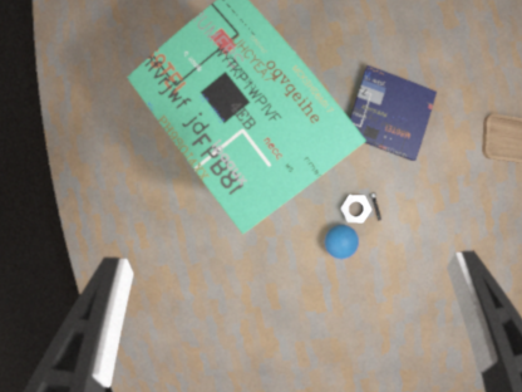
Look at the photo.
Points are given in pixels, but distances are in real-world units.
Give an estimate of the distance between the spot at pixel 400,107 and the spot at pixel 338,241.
17.8 cm
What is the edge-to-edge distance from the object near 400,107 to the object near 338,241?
10.2 cm
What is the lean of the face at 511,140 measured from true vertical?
90 deg
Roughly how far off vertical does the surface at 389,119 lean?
90 deg
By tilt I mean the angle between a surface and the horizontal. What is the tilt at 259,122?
0 deg
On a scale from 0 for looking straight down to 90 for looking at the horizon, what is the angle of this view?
10 deg
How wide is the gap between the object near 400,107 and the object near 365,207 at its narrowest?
6.2 cm
